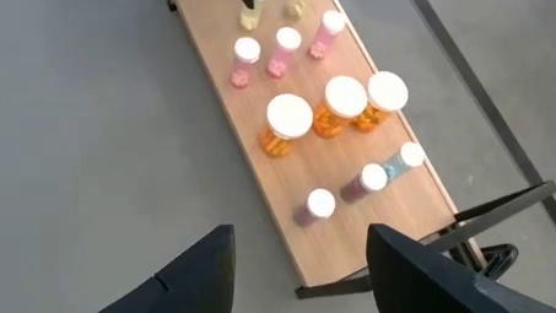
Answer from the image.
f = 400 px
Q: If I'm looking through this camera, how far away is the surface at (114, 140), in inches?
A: Somewhere near 17.6 inches.
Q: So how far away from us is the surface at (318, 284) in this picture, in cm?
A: I'd say 38.9 centimetres.
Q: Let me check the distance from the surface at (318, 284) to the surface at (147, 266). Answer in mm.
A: Roughly 177 millimetres in a straight line.
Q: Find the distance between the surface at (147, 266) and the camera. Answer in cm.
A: Close to 40.5 centimetres.
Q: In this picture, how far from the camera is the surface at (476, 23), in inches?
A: Estimated at 73.2 inches.
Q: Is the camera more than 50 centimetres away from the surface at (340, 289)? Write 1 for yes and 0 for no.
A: 0
